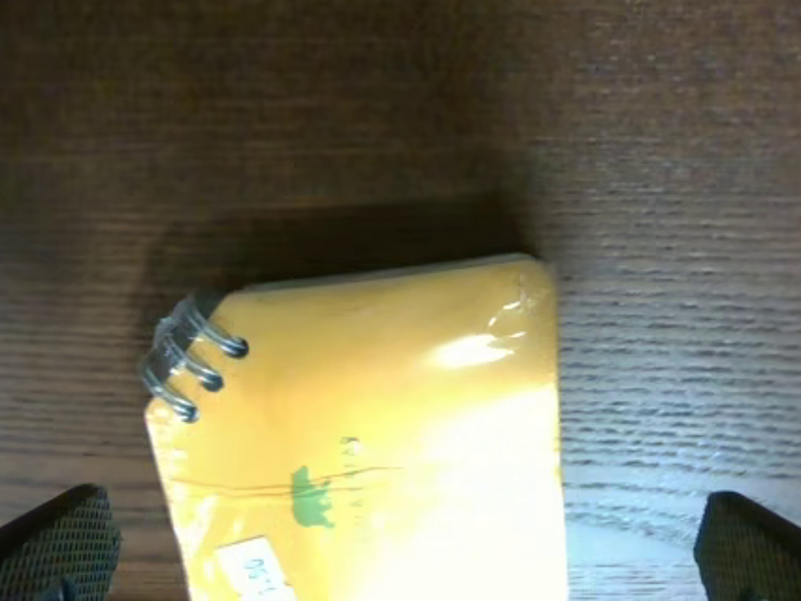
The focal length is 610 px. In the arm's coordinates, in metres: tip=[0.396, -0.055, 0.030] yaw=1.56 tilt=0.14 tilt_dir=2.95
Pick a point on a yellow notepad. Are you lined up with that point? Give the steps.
Yellow notepad: at (375, 447)
Going straight down, the gripper lands at: (406, 454)
Error right in the image: about -0.006 m
Error up in the image: about 0.002 m
Image right, in the arm's axes = (cos(yaw), sin(yaw)) = (cos(1.56), sin(1.56)) = (0.011, 1.000)
Image up, in the arm's axes = (-sin(yaw), cos(yaw)) = (-1.000, 0.011)
Move = error right * image right + error up * image up = -0.006 * (0.011, 1.000) + 0.002 * (-1.000, 0.011) = (-0.002, -0.006) m
Target = tip + move = (0.396, -0.055) + (-0.002, -0.006) = (0.394, -0.061) m
Distance to move = sqrt((-0.002)^2 + (-0.006)^2) = 0.006 m
Lined up (within 0.02 m)? 0.006 < 0.02, so yes
